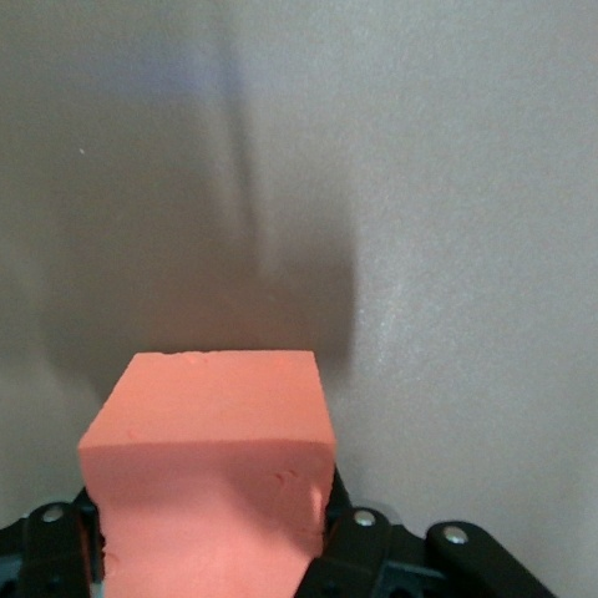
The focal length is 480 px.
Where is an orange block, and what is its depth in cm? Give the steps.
Pixel: (208, 447)
Opposite edges: (84, 474), (333, 474)
Apparent size = 333 − 84 = 249 px
Physical size ≈ 5.8 cm
Depth = focal length × physical size / apparent size = 480 × 5.8 / 249 = 11.2 cm
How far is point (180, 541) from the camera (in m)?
0.12
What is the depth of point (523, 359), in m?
0.17
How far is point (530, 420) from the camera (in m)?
0.17
